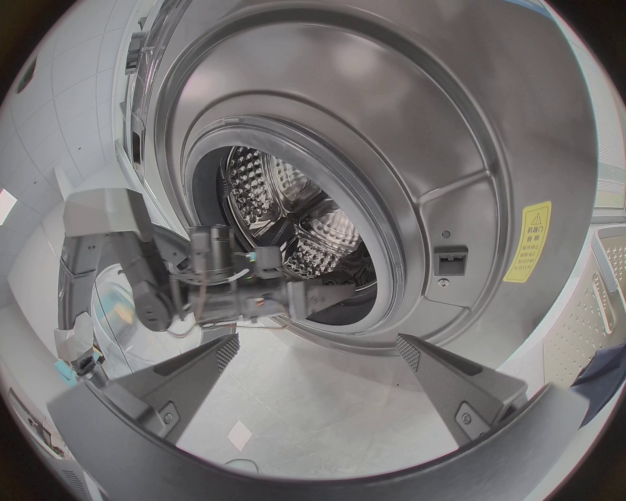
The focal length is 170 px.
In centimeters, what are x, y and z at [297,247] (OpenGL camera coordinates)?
(-5.3, 0.8, -55.3)

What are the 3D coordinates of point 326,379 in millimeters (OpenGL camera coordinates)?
(41, -411, -457)

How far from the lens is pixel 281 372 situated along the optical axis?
1.741 feet

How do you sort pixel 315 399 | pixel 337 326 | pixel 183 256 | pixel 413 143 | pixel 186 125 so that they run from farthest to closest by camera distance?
pixel 315 399 → pixel 183 256 → pixel 337 326 → pixel 186 125 → pixel 413 143

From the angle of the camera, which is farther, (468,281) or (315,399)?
(315,399)

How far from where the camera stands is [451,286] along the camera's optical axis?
10.1 centimetres

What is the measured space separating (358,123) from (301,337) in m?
0.427

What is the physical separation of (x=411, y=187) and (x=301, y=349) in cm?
59.6

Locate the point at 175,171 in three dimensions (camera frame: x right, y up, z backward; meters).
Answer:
(-0.197, 0.113, -0.187)

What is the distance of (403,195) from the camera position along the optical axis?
8.6 cm

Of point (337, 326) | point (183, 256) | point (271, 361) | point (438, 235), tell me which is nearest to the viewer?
point (438, 235)

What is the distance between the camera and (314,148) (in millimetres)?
89

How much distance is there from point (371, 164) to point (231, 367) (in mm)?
883

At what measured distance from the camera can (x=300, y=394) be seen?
1.454ft

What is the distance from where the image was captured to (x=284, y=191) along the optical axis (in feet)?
1.718

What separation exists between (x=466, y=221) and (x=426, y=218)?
0.90 inches

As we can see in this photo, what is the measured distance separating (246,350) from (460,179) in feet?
2.887

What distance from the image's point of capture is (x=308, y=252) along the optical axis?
21.40 inches

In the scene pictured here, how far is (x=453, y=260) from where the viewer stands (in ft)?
0.296

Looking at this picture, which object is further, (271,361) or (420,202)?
(271,361)

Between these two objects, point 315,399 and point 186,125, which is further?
point 315,399

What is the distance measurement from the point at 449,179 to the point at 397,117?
0.127ft

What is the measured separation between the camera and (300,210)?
20.99 inches
